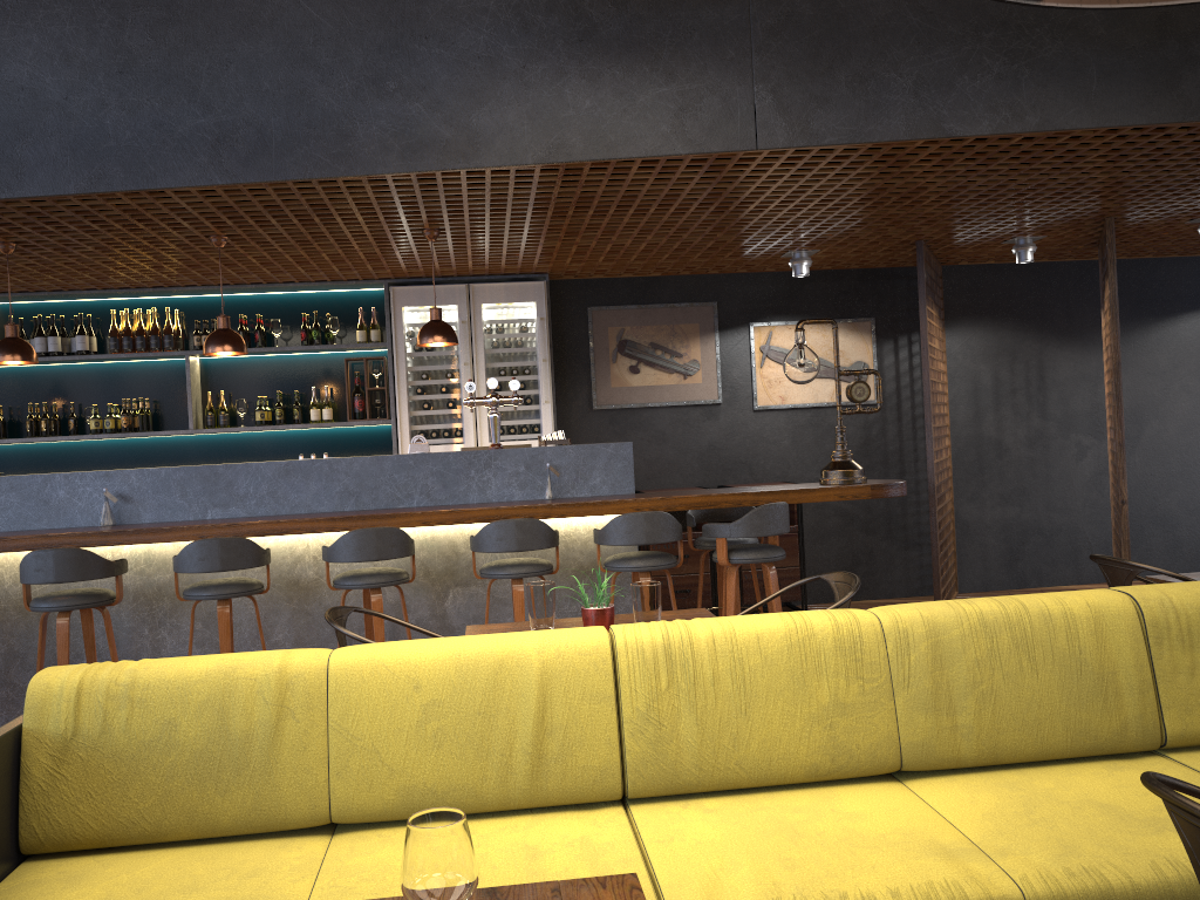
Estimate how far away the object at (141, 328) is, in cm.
763.2
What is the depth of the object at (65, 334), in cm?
767.1
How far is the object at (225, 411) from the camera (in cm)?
776.8
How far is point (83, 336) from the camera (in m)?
7.555
